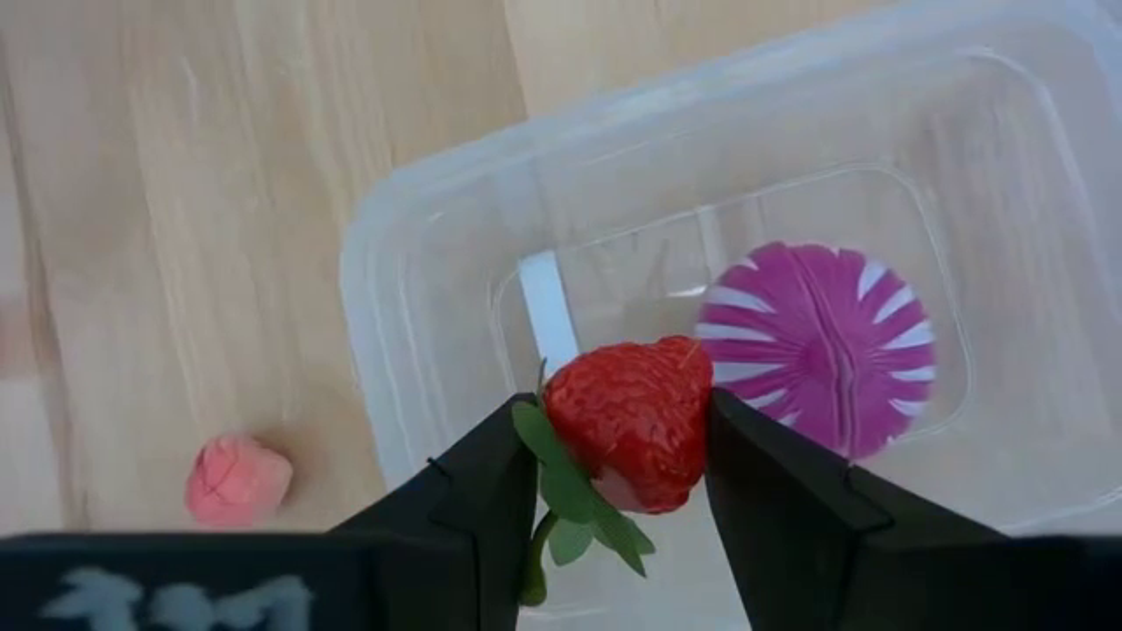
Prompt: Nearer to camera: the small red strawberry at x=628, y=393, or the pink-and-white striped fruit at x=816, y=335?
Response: The nearer one is the small red strawberry.

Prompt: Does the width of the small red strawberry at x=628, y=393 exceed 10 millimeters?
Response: yes

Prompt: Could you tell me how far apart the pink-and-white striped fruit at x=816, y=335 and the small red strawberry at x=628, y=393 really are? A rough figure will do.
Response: 0.06 meters

